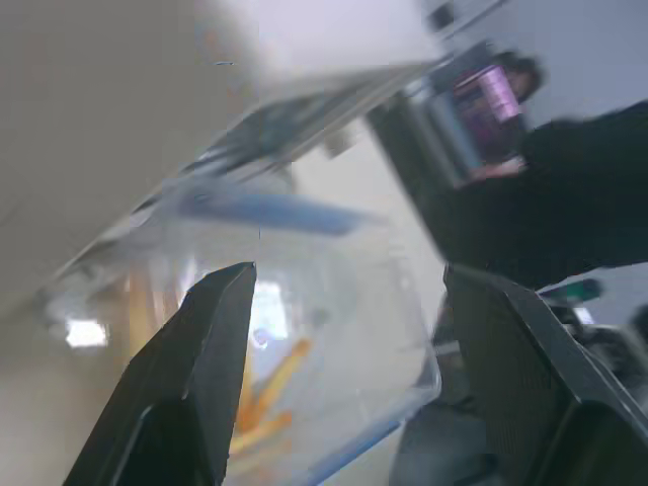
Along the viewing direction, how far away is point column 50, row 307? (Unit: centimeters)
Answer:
Point column 50, row 307 sits about 17 centimeters away.
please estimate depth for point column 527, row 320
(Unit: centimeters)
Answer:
Maybe 7 centimeters.
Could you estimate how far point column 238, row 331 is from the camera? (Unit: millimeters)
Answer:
Estimated at 85 millimeters.
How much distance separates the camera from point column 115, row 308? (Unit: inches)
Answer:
Roughly 7 inches.
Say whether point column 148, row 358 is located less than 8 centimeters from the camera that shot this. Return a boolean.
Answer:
true
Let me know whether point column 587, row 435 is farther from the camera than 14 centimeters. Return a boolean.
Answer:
false
